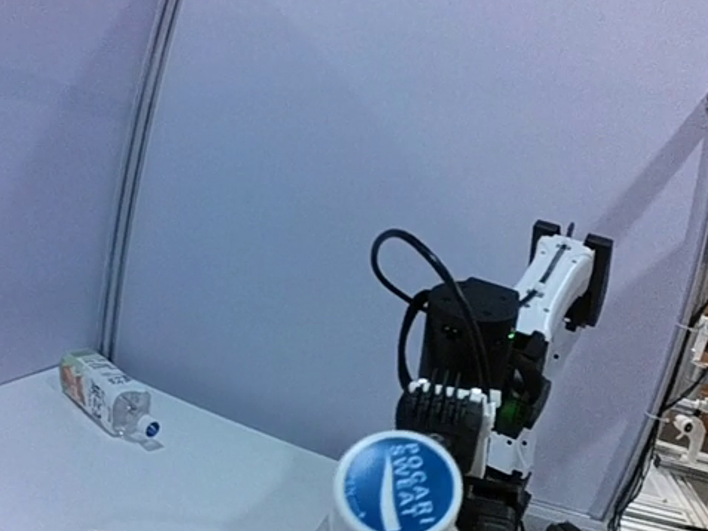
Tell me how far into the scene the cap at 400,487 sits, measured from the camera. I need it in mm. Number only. 110
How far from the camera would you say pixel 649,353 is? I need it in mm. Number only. 711
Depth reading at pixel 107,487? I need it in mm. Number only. 547
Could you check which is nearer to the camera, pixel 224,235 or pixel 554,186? pixel 554,186
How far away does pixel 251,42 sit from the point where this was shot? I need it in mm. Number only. 830
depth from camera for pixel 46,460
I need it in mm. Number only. 550
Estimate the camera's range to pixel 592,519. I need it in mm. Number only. 724
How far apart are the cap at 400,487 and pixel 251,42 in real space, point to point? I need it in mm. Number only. 868
